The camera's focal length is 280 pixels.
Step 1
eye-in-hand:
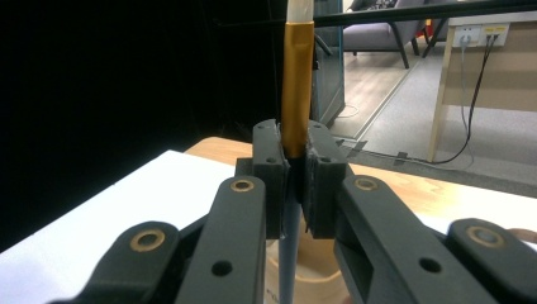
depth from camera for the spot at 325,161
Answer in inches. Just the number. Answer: 3.3
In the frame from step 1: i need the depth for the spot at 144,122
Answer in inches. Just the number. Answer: 47.8
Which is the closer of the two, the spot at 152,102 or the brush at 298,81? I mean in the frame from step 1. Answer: brush at 298,81
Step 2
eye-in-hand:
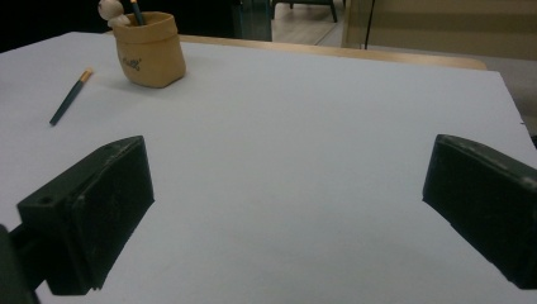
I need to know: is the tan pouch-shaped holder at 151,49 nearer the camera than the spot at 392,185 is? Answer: No.
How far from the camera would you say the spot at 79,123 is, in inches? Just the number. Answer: 11.9
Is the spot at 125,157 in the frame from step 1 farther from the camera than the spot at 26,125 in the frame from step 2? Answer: Yes.
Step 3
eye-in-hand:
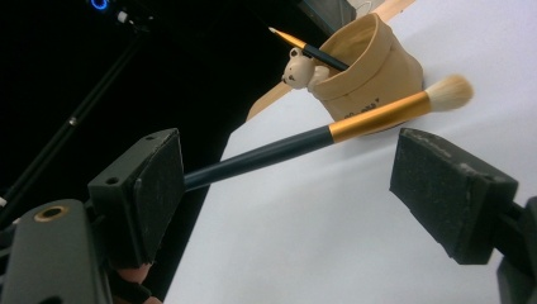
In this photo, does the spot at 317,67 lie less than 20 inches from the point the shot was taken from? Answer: Yes.
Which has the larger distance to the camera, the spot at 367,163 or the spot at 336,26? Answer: spot at 336,26
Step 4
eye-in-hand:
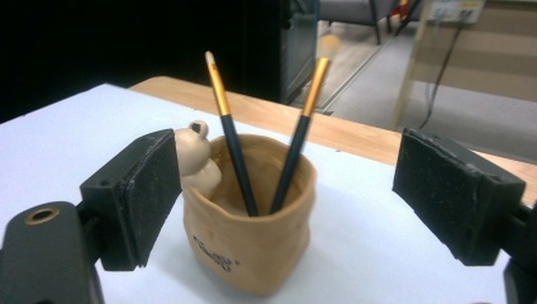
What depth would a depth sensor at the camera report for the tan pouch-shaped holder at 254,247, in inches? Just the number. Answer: 5.5
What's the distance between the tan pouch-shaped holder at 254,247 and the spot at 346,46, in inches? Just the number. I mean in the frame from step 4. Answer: 123.7
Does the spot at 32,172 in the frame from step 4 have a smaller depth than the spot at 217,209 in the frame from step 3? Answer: Yes.
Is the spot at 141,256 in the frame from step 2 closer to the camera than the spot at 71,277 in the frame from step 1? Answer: Yes.
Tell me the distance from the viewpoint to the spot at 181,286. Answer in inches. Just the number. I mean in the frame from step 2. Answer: 6.0
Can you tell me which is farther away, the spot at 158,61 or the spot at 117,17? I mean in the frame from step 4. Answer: spot at 158,61
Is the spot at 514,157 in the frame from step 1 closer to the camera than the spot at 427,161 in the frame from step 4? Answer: No.
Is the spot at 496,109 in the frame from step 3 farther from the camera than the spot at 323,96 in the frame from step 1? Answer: No.
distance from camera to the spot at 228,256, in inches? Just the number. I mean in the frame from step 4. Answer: 6.0
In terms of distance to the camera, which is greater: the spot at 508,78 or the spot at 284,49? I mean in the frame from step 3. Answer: spot at 284,49
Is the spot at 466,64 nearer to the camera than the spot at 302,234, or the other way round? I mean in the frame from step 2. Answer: spot at 302,234
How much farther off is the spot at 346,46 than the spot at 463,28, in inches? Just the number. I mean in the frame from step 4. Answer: 71.6
